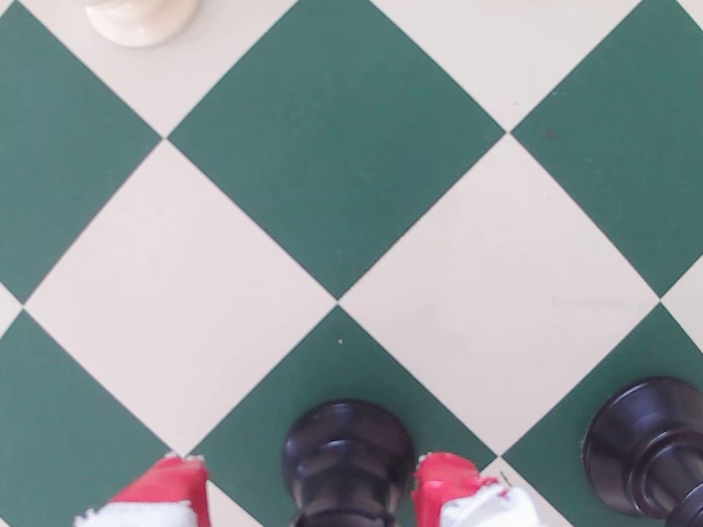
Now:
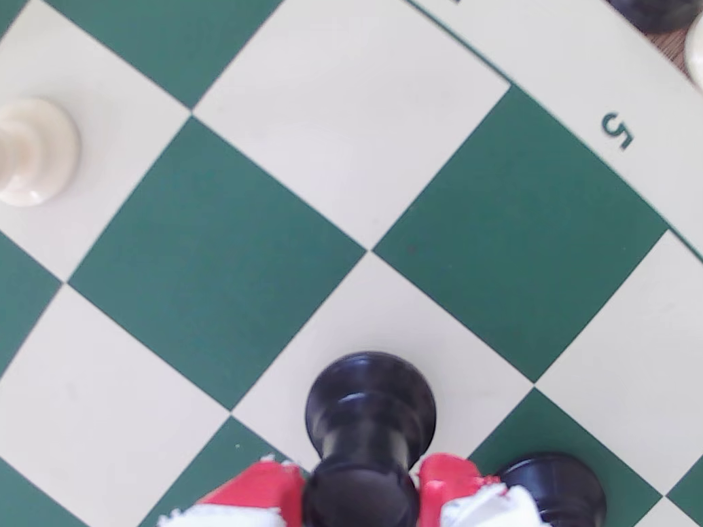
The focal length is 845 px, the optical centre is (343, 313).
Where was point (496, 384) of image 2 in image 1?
[623, 295]
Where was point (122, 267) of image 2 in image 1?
[233, 126]
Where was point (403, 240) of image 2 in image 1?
[543, 126]
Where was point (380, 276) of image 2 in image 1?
[516, 161]
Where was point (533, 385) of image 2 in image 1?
[659, 300]
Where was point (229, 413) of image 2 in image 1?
[336, 302]
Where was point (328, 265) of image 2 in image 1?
[463, 143]
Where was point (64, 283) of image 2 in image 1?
[164, 139]
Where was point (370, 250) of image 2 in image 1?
[509, 132]
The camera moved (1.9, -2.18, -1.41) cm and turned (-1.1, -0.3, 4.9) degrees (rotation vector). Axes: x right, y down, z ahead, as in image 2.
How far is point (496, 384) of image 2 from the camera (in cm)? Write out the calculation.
Match in image 1: (623, 295)
Lens distortion: too large to triangulate
Depth: about 14.2 cm
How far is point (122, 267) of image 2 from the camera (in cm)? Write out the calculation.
Match in image 1: (233, 126)
Lens distortion: too large to triangulate
Depth: about 13.8 cm
